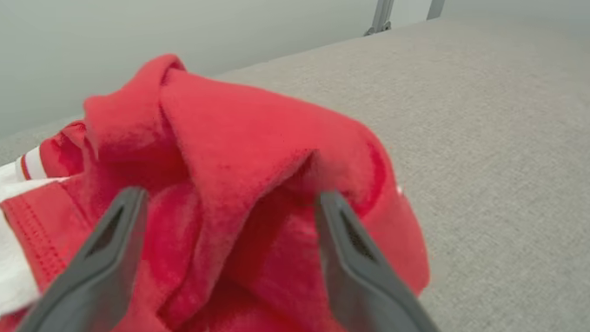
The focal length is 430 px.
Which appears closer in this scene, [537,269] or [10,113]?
[537,269]

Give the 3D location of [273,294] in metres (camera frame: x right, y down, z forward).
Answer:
(-0.007, 0.038, 0.123)

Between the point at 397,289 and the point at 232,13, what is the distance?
812mm

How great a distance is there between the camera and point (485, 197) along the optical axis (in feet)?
1.105

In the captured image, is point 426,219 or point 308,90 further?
point 308,90

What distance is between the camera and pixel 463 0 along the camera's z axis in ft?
3.500

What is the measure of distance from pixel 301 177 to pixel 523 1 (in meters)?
1.029

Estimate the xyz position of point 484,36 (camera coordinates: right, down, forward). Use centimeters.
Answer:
(28.4, -19.7, 69.0)

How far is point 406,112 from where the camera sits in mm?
434

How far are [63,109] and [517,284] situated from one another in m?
0.650

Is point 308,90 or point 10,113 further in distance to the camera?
point 10,113

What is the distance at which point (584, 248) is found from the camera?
0.313 meters

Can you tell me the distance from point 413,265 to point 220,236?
0.229 ft

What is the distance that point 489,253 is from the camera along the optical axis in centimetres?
28.9

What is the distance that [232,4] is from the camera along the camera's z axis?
31.56 inches

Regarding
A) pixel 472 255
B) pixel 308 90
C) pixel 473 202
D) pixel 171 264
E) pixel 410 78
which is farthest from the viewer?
pixel 410 78

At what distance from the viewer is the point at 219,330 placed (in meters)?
0.123

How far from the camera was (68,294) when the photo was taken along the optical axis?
2.69 inches

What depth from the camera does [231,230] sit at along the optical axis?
104 mm

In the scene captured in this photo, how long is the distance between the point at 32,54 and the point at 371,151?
0.610m

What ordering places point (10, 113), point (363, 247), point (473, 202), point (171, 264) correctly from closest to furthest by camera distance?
point (363, 247) < point (171, 264) < point (473, 202) < point (10, 113)

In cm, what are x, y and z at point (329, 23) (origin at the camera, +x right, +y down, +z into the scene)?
(8.0, -34.3, 105.7)

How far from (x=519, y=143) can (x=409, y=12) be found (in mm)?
861
